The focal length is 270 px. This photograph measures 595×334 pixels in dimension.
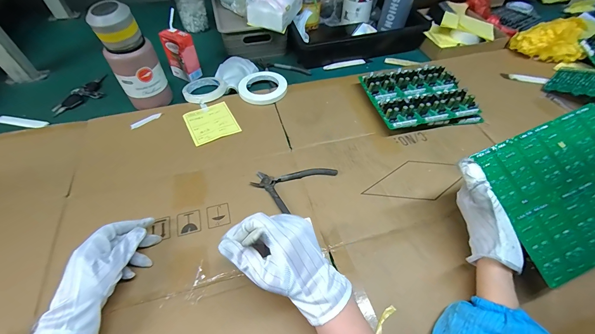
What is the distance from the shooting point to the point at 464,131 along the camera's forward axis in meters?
0.566

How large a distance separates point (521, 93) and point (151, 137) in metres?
0.841

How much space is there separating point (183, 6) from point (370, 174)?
2.356 ft

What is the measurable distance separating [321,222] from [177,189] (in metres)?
0.256

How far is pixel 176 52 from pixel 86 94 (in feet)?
0.723

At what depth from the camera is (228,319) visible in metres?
0.354

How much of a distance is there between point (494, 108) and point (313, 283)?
60.2cm

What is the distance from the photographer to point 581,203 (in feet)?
1.135

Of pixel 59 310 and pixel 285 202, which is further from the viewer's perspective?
pixel 285 202

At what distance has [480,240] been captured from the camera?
0.349 meters

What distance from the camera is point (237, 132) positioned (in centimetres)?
56.1

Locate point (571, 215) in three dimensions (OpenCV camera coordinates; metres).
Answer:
(0.341, 0.060, 0.342)

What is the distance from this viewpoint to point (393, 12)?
29.19 inches

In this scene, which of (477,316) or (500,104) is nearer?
(477,316)

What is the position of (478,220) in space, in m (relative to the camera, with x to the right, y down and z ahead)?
(0.230, 0.068, 0.350)

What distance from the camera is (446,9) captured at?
830mm

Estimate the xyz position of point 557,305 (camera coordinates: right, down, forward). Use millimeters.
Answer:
(348, 185, 368)

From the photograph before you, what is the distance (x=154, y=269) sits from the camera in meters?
0.390

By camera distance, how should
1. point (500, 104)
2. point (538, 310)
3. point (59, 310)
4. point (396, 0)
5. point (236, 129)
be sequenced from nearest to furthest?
point (59, 310) → point (538, 310) → point (236, 129) → point (500, 104) → point (396, 0)

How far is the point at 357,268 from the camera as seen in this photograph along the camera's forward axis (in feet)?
1.311

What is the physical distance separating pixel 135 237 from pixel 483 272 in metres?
0.457

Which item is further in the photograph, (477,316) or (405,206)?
(405,206)

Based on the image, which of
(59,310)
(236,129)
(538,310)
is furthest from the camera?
(236,129)
